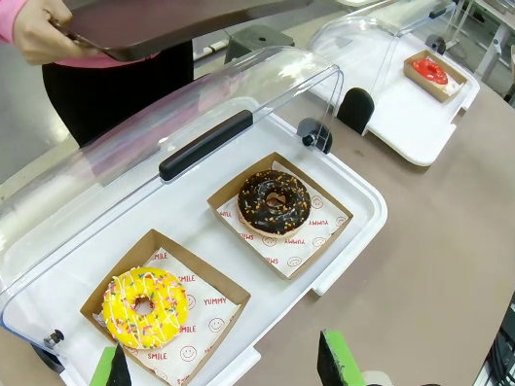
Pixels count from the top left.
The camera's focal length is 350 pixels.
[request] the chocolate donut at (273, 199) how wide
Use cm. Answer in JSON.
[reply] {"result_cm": 9.1}
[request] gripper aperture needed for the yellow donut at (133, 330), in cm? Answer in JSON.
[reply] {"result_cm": 9.1}
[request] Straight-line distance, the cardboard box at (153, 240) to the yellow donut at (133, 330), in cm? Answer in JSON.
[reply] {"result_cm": 11.1}
